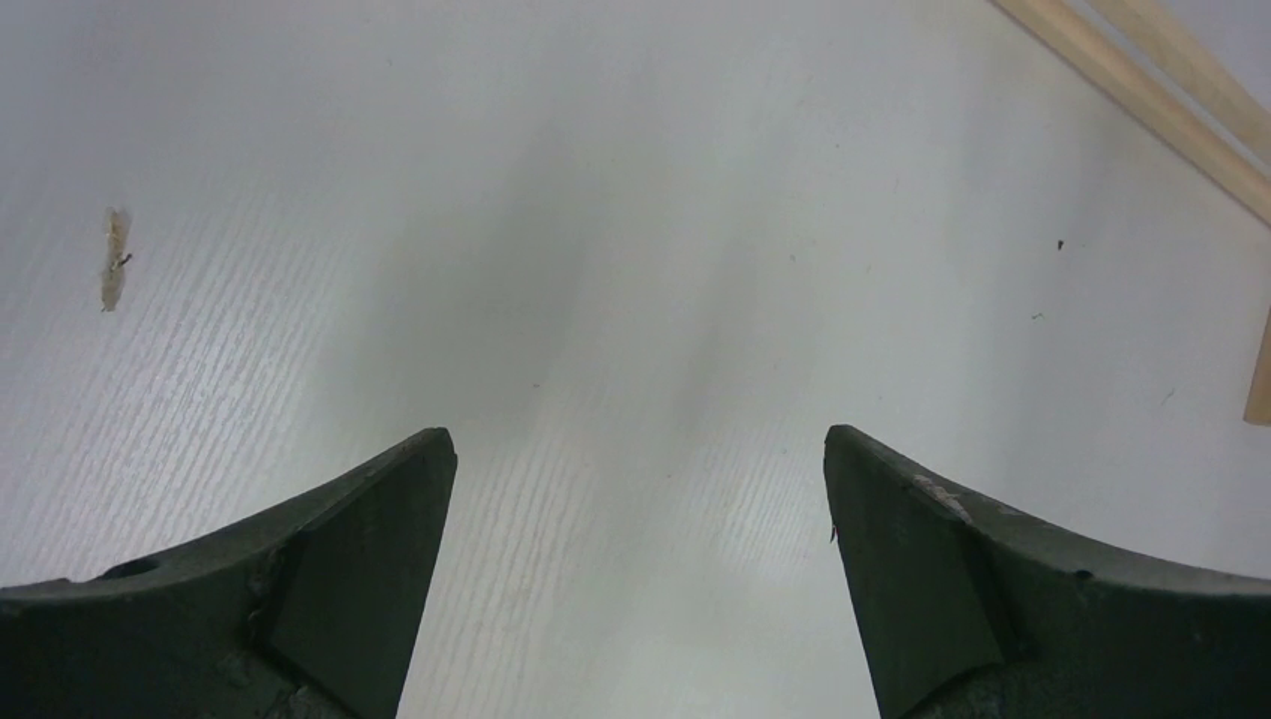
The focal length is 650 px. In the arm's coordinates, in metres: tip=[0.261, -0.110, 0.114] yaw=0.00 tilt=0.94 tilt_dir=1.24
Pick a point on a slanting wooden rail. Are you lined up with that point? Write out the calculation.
Slanting wooden rail: at (1150, 29)
Where the gripper would land if lowered vertically: (528, 408)
Gap right in the picture ≈ 0.302 m
Gap up in the picture ≈ 0.178 m
Picture right, in the arm's axes = (cos(yaw), sin(yaw)) = (cos(0.00), sin(0.00)) = (1.000, 0.000)
Picture up, in the arm's axes = (-sin(yaw), cos(yaw)) = (0.000, 1.000)
Move = gap right × picture right + gap up × picture up = 0.302 × (1.000, 0.000) + 0.178 × (0.000, 1.000) = (0.302, 0.178) m
Target = tip + move = (0.261, -0.110) + (0.302, 0.178) = (0.563, 0.068) m
Distance to move = √(0.302² + 0.178²) = 0.351 m
Lined up (within 0.02 m)? 0.351 ≥ 0.02, so no
